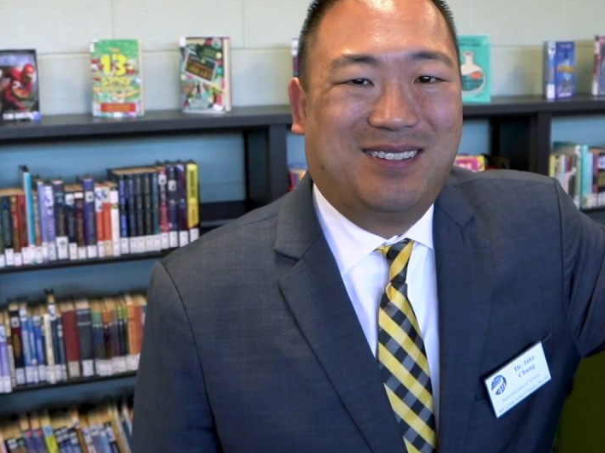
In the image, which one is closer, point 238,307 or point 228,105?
point 238,307

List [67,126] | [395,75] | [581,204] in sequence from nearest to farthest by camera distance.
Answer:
[395,75] → [67,126] → [581,204]

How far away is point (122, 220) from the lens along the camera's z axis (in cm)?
285

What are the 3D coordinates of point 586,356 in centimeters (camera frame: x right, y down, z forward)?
(51, 23, 151)

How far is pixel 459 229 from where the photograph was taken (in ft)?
4.70

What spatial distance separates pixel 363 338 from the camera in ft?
4.28

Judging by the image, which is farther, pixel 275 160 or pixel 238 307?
pixel 275 160

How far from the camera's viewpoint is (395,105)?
1281 millimetres

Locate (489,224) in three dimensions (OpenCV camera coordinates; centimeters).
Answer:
(32, 0, 146)

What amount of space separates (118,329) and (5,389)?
1.24 ft

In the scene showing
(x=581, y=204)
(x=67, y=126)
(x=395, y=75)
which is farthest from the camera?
(x=581, y=204)

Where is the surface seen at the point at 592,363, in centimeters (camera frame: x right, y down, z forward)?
(60, 29, 175)

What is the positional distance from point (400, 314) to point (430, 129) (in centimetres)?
30

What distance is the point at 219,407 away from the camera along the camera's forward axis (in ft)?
4.26

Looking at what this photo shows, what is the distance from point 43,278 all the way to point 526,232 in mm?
2056

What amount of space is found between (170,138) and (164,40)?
34 centimetres

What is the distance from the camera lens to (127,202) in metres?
2.84

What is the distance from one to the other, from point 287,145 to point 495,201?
1.63m

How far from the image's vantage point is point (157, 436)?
4.33 feet

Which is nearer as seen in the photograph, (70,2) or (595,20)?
(70,2)

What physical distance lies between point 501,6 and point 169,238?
169 cm

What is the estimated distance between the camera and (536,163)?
3308 mm

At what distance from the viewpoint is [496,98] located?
11.4 ft
